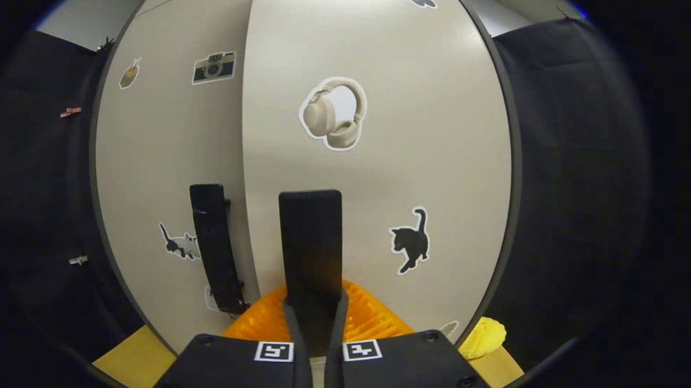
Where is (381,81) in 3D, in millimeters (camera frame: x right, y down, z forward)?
(32, -101, 160)

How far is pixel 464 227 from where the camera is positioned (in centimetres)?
20.3

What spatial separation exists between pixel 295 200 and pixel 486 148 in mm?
189

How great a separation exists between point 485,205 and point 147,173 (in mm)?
357

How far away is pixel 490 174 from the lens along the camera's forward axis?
7.73 inches

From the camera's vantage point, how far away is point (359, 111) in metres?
0.162

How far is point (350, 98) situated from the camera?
159mm

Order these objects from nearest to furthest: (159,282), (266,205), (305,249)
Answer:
(305,249), (266,205), (159,282)

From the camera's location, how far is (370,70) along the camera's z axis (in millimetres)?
157

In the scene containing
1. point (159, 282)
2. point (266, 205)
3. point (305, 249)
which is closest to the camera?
point (305, 249)

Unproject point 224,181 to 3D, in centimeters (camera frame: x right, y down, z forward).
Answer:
(-10.8, -1.2, 18.3)

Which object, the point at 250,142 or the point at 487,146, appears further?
the point at 487,146

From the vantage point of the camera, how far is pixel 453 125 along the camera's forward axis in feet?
0.587

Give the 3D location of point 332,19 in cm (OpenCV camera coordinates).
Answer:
(-0.5, -16.9, 14.0)

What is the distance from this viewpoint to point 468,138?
0.184m

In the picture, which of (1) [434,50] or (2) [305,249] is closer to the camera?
(2) [305,249]

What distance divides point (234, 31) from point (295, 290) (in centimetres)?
27.6

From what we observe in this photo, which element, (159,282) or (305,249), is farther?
(159,282)

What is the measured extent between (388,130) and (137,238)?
1.009ft

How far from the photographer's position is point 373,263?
188 millimetres

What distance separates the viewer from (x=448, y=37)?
159 mm

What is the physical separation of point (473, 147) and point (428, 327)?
9.18 inches

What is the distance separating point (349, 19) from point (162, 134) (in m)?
0.223
